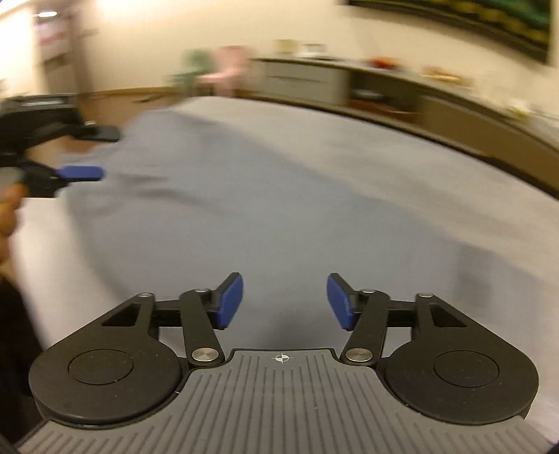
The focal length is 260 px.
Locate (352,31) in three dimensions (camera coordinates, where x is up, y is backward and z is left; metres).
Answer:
(1.313, -1.319, -0.457)

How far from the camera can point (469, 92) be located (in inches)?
46.12

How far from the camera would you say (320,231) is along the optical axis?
1.061ft

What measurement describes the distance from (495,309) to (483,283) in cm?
4.2

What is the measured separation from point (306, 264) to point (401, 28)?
1.719 meters

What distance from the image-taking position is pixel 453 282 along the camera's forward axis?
10.23 inches

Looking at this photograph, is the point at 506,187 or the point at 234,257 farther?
the point at 506,187

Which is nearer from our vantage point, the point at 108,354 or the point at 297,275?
the point at 108,354

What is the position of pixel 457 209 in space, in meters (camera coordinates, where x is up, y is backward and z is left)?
(0.033, -0.363, -0.288)

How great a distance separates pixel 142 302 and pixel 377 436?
83 millimetres

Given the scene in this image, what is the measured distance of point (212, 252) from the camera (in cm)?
29.7

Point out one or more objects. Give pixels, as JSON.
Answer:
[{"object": "white table", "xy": [517, 224]}, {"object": "long low sideboard", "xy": [402, 91]}]

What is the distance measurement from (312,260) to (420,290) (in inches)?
5.05

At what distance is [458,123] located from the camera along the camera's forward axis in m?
1.107

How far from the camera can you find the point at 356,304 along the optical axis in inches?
3.74

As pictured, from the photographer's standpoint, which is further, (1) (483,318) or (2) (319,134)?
(2) (319,134)

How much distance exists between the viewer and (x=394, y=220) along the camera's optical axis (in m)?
0.341

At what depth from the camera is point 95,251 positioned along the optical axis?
0.964ft
